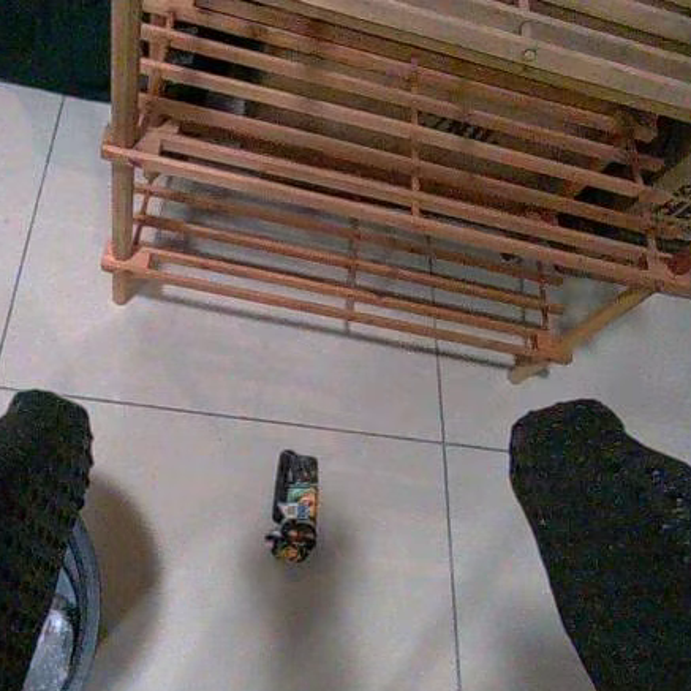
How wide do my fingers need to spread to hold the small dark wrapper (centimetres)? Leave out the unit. 4.6
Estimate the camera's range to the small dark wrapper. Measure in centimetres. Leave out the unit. 69.8
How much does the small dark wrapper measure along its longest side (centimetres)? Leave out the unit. 11.5
